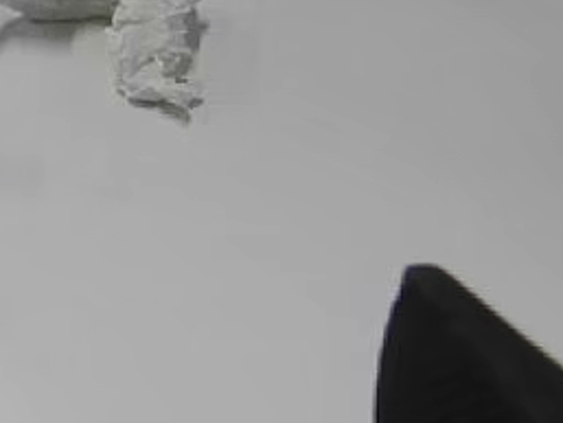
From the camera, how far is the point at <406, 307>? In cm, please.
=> 11.4 cm
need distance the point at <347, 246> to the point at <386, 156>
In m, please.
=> 0.042 m
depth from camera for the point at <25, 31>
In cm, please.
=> 40.6 cm
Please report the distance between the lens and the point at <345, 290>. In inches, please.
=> 14.0 in
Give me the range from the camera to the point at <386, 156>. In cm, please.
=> 39.0 cm
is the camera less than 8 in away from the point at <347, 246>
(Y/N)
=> N
